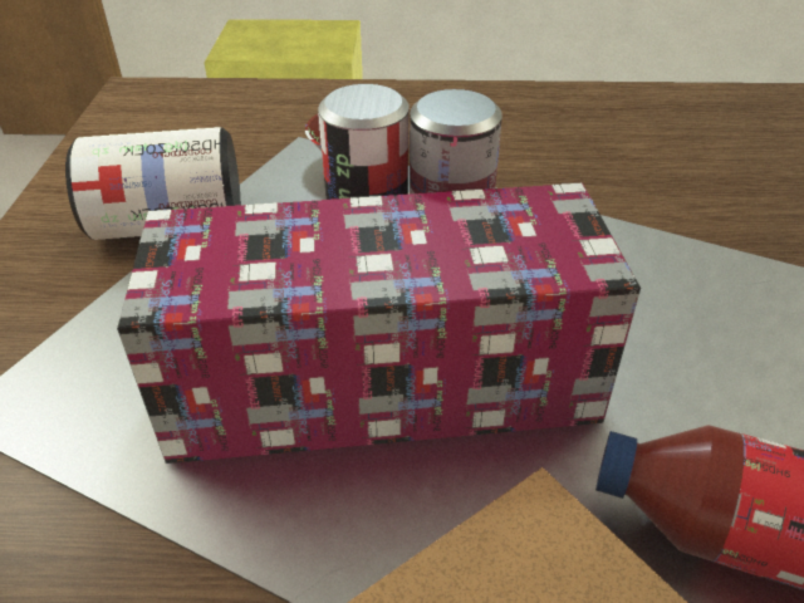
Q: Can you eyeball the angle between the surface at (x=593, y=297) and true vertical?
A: 2 degrees.
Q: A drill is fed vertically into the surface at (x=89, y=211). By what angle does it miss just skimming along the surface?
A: 6 degrees.
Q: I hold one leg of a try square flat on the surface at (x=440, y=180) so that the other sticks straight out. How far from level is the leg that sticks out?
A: 0 degrees.
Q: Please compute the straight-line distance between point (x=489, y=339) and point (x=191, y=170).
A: 26.2 cm.
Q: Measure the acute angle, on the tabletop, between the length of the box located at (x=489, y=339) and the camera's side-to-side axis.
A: 6 degrees.
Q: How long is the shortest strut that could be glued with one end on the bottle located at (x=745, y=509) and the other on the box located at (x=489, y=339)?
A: 3.2 cm.
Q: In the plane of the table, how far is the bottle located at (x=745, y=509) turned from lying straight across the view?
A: 21 degrees.
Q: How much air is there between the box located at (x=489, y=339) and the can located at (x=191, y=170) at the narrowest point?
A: 9.8 cm.
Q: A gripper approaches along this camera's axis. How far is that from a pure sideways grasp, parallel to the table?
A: 41 degrees.
